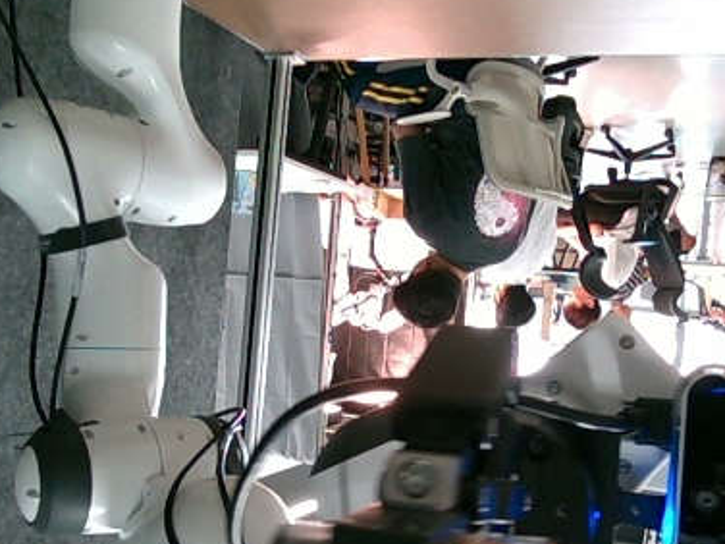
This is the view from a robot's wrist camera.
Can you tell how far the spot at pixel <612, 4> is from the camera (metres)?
The spot at pixel <612, 4> sits about 1.139 m away.

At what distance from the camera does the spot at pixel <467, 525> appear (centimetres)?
Estimated at 20.1 cm.

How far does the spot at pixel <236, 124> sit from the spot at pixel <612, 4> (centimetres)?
~75.1 cm

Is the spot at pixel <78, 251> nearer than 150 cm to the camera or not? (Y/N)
Y

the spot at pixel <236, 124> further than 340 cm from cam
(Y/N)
N

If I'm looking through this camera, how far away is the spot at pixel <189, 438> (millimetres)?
669 mm from the camera.

